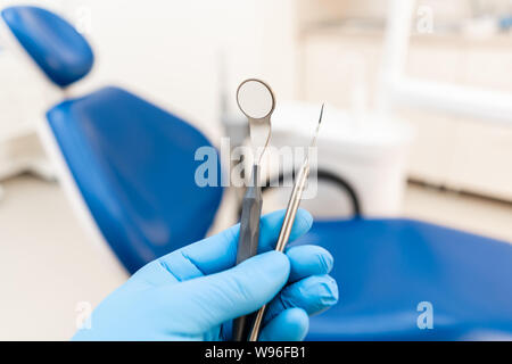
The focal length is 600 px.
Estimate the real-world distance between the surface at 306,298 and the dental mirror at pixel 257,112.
14.6 centimetres
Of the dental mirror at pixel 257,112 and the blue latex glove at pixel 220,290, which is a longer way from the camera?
The blue latex glove
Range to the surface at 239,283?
38.2 centimetres
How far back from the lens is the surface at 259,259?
38.0 centimetres
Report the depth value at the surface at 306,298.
40.4 centimetres
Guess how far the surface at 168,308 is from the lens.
39.2 centimetres
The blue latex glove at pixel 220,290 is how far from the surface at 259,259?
3.5 centimetres
